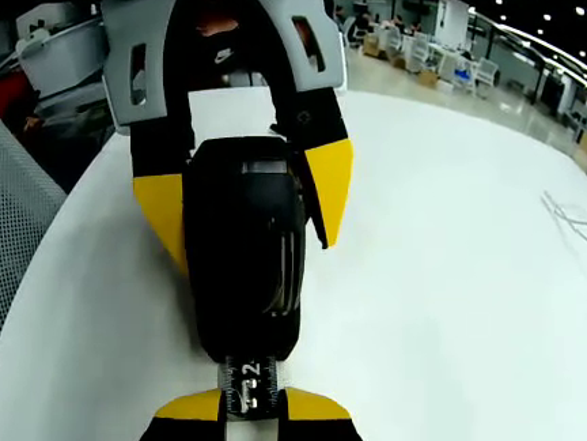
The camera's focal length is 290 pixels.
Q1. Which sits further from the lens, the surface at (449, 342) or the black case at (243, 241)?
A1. the surface at (449, 342)

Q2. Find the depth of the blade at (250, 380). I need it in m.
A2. 0.112 m

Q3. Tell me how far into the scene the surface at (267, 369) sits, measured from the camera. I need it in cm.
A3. 11.6 cm

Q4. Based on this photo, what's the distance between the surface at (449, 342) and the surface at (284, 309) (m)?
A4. 0.105 m

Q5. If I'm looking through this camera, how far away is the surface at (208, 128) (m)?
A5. 0.337 m

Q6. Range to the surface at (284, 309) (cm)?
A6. 10.8 cm

